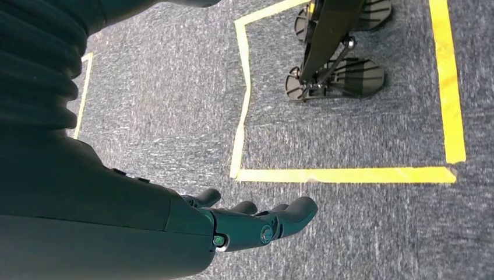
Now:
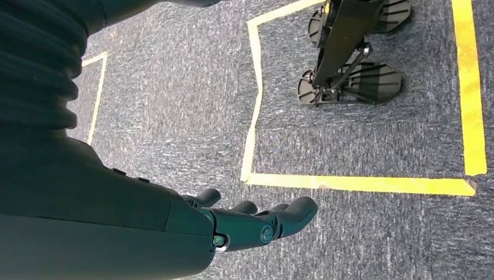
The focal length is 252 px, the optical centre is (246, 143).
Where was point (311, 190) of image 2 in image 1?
[300, 184]
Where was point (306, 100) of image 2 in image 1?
[294, 95]
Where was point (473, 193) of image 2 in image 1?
[454, 180]
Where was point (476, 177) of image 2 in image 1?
[457, 164]
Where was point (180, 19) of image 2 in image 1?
[167, 19]
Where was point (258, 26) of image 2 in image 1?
[245, 25]
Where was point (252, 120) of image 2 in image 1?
[241, 117]
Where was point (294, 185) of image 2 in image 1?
[283, 179]
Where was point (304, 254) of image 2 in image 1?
[294, 248]
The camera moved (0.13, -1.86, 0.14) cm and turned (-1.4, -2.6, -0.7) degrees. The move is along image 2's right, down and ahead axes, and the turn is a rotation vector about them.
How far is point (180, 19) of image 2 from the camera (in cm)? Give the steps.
Same point in image 1: (167, 19)
Lens distortion: small
With the camera's turn undone = (167, 19) rotated by (1.4, 2.6, 0.7) degrees = (180, 12)
Parallax in y = 12 - 19 = -7 px, too small to triangulate
Estimated depth ≈ 64.9 cm
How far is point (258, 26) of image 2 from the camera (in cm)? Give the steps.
Same point in image 1: (245, 25)
Lens distortion: small
With the camera's turn undone = (245, 25) rotated by (1.4, 2.6, 0.7) degrees = (258, 17)
Parallax in y = 17 - 26 = -9 px, too small to triangulate
Estimated depth ≈ 51.7 cm
